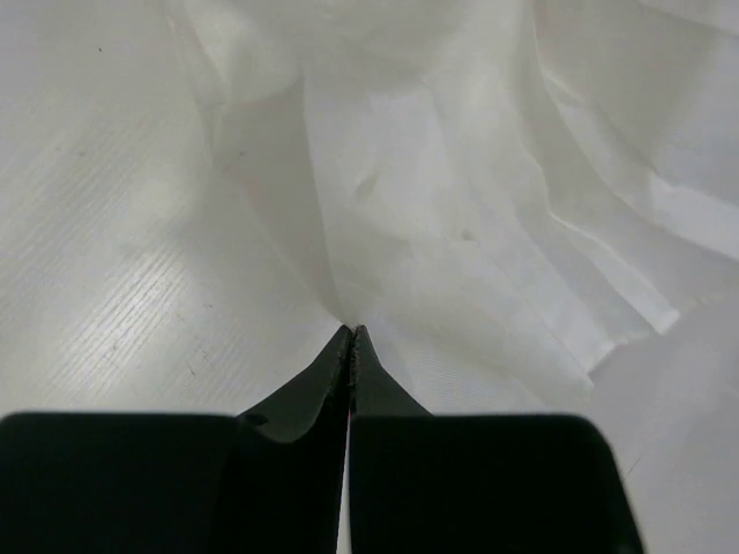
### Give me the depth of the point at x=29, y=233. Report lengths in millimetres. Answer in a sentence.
It's 283 millimetres away.

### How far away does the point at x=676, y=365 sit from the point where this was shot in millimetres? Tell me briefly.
Depth: 472 millimetres.

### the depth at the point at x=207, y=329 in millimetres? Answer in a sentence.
The point at x=207, y=329 sits about 327 millimetres away.

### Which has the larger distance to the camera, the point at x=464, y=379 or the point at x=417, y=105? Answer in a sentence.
I think the point at x=464, y=379.

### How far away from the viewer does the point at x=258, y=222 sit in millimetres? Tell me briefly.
Roughly 324 millimetres.

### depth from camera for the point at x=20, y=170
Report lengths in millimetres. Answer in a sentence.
Its depth is about 276 millimetres.

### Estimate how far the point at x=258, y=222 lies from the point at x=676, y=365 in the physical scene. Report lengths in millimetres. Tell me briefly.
Around 447 millimetres.

